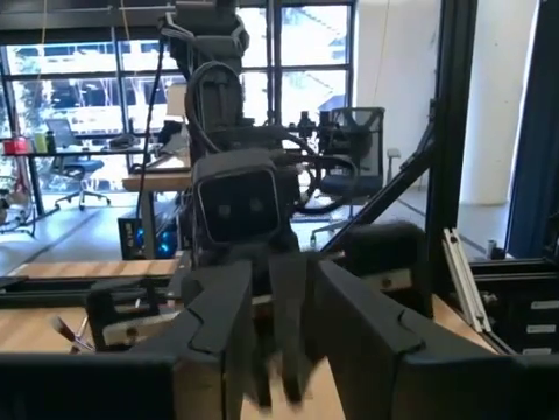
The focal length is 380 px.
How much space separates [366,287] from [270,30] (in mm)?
3663

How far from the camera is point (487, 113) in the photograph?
12.003 feet

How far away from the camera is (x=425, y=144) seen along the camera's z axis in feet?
1.874

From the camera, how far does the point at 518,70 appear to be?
3493mm

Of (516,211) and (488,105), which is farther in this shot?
(488,105)

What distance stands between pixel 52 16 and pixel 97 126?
3.954 feet

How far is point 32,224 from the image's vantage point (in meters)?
3.620

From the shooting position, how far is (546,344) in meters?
0.642

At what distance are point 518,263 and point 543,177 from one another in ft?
7.643

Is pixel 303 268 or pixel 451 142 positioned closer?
pixel 303 268

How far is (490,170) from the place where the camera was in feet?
12.200

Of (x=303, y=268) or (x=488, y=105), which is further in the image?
(x=488, y=105)

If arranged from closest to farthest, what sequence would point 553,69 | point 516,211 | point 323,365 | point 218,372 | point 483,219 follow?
1. point 218,372
2. point 323,365
3. point 553,69
4. point 516,211
5. point 483,219

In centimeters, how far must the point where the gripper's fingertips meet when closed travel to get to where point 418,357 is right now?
5.5

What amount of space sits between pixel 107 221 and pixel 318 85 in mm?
2591

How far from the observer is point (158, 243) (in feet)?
6.374

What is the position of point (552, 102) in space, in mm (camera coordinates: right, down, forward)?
(1723, -683, 2511)

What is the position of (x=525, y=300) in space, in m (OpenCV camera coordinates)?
(0.391, 0.144, 0.626)

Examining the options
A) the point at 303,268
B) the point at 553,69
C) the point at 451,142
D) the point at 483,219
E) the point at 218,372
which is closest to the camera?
the point at 218,372

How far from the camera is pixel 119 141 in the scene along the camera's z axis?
393.3cm

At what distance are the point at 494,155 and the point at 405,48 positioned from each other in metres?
1.337

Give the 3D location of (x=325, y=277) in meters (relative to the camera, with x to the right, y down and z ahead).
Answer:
(0.011, 0.017, 0.096)

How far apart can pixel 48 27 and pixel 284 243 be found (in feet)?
15.579

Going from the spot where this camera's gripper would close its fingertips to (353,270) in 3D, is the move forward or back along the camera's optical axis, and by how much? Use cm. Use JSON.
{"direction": "forward", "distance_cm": 10.4}

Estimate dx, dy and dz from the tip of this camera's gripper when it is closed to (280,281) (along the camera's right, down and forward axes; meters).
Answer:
(-0.002, 0.017, 0.085)

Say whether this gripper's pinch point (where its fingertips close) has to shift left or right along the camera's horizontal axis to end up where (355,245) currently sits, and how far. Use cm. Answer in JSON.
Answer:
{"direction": "right", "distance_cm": 4.0}

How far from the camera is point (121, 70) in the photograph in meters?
3.910
